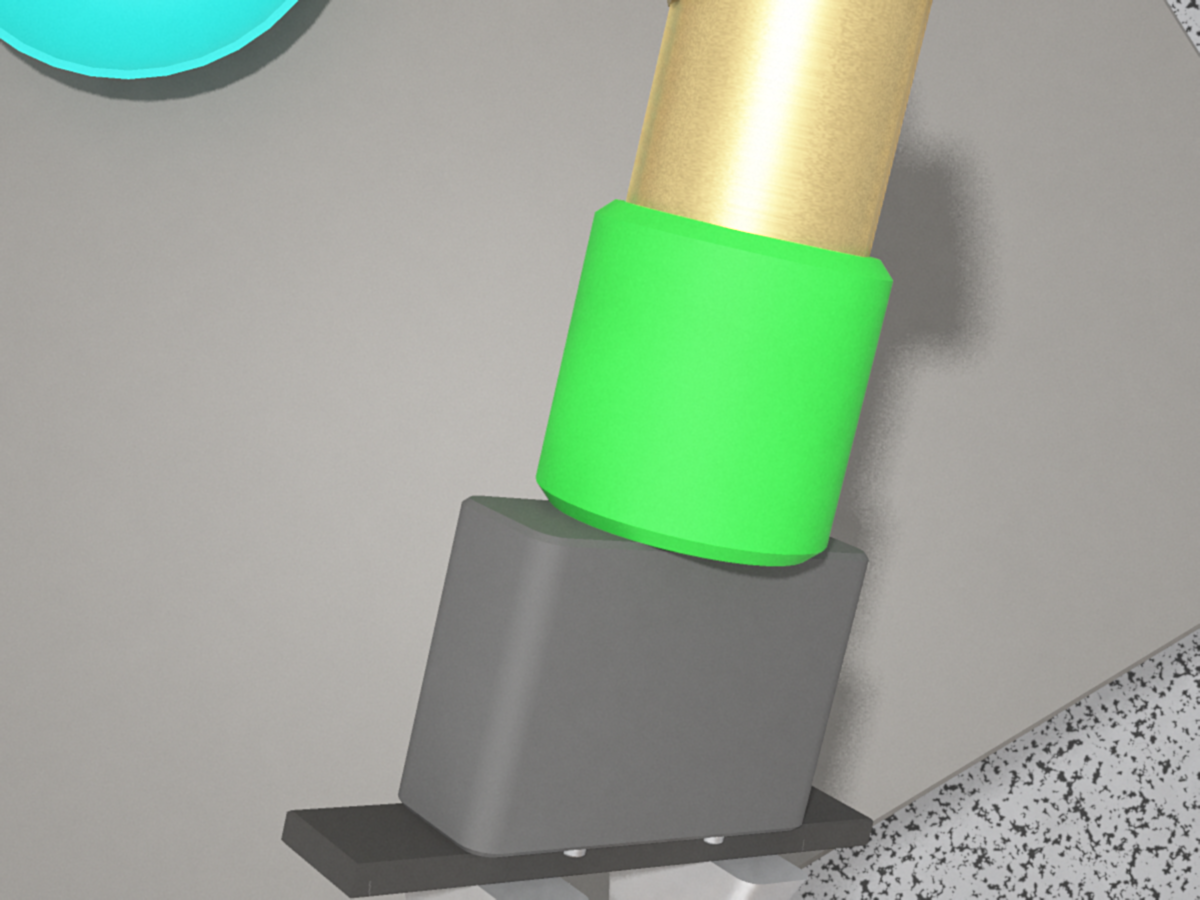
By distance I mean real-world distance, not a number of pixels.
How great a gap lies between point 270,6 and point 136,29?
0.055 metres

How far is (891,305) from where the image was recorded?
2.276 ft

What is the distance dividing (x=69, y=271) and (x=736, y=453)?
1.480ft

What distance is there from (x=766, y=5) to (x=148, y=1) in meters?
0.453

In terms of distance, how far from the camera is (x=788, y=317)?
304 mm

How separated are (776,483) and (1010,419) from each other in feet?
1.312

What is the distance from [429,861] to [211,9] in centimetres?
46.8

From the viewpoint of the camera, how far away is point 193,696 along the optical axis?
2.238ft

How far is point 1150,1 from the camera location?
2.305 feet

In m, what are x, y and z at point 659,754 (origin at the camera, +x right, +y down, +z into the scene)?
(0.011, 0.054, 0.328)

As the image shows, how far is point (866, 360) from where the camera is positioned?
32.0cm

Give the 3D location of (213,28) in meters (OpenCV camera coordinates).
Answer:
(-0.143, -0.156, 0.686)

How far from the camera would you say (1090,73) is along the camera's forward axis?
2.298 ft

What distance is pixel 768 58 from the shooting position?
302 millimetres

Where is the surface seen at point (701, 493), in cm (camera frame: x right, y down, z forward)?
(1.7, 0.7, 30.8)

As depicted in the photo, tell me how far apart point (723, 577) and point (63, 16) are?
18.18 inches

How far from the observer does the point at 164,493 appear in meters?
0.688

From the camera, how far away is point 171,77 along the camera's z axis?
2.297 ft
